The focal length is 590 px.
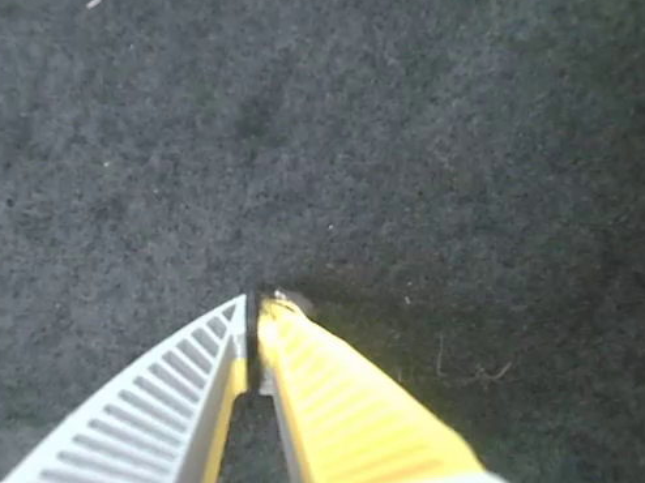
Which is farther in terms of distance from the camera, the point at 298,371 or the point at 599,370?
the point at 599,370

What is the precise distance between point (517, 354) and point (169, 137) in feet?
0.28

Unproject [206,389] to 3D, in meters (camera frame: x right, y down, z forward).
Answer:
(-0.019, 0.024, 0.096)

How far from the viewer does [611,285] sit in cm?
12.5

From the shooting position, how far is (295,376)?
0.10 m

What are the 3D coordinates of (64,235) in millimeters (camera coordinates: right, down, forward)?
(-54, -1, 122)

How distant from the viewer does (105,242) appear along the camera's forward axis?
0.402 feet

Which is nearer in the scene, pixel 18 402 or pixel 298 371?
pixel 298 371

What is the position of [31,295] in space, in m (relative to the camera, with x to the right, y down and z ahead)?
(-0.062, 0.012, 0.125)

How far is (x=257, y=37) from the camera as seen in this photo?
11.5 centimetres

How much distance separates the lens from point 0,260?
12.3 cm

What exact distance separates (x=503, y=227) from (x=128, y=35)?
0.277 ft

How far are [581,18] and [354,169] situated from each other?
5.1 cm

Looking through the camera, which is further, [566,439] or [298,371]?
[566,439]

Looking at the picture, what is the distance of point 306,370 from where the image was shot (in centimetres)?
10.2

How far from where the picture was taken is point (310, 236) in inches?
4.81

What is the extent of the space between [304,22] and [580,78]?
0.05 metres

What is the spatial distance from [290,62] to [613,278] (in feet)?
0.26

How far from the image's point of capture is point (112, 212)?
0.12m

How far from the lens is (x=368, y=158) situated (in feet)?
0.39

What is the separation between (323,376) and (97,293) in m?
0.06
